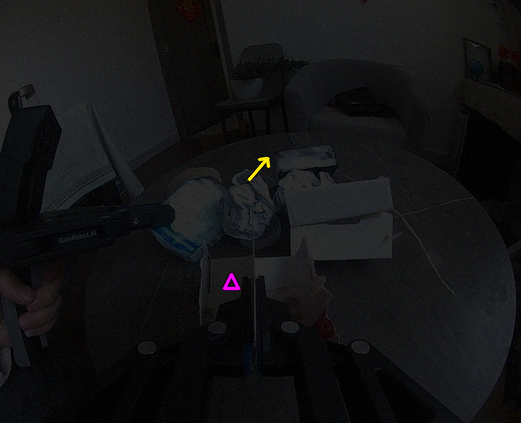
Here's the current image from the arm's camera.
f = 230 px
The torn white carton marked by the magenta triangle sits 0.129 meters from the camera.
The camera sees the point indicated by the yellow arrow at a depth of 0.338 meters.
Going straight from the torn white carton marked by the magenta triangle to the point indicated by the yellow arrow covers 0.243 meters.
